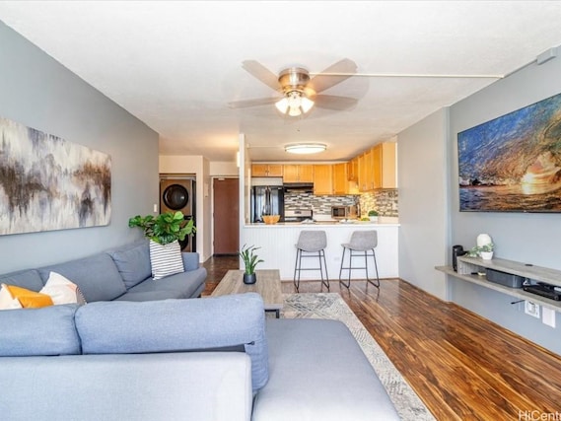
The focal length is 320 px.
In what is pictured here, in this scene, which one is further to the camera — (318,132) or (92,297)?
(318,132)

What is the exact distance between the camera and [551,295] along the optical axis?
2.20 metres

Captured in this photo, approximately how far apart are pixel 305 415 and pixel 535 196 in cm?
256

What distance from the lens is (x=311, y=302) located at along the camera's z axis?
391 centimetres

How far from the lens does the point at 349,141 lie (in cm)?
550

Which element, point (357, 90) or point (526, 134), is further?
point (357, 90)

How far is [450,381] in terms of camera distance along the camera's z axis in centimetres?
208

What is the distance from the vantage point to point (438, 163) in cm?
386

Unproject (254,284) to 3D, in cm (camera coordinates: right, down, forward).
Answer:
(-24, 70, 300)

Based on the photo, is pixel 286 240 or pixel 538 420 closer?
pixel 538 420

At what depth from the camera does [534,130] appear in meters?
2.51

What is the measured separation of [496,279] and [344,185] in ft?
15.9

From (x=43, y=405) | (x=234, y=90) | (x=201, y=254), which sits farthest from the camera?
(x=201, y=254)

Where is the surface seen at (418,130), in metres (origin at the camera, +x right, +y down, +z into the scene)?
(1.91, -1.11, 4.35)

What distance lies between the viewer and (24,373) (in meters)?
1.00

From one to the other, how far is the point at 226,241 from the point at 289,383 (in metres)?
6.91

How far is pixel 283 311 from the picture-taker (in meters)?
3.58

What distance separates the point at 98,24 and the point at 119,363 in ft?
6.78

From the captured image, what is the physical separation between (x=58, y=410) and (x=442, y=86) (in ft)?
11.8

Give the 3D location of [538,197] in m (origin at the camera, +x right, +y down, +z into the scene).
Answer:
(2.05, -0.10, 2.47)

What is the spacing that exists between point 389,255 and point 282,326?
381cm

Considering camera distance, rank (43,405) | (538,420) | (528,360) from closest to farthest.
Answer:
(43,405) < (538,420) < (528,360)

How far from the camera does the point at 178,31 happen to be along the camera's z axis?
211cm
